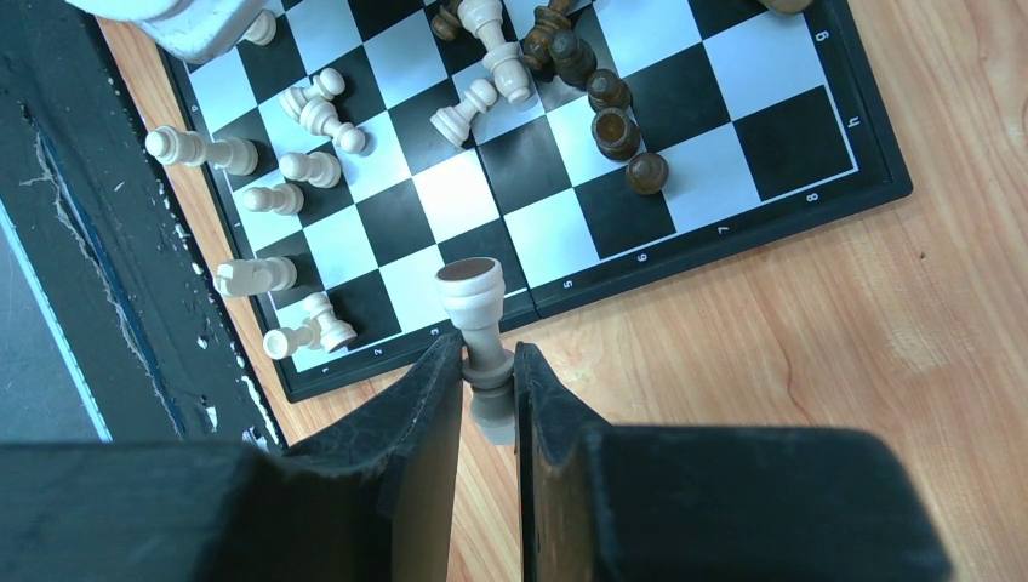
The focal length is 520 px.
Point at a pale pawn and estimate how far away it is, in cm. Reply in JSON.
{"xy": [451, 120], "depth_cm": 20.8}
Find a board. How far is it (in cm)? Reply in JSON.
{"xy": [758, 109], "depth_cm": 18.8}
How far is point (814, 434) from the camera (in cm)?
3.5
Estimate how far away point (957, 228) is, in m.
0.19
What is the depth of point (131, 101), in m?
0.30
